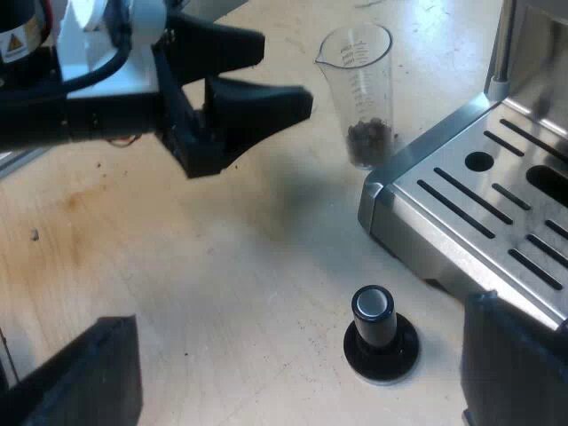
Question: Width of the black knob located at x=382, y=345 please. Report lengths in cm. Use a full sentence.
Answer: Width-wise, the black knob located at x=382, y=345 comes in at 4.8 cm.

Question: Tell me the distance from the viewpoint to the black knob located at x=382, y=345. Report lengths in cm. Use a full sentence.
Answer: The camera sees the black knob located at x=382, y=345 at a depth of 34.3 cm.

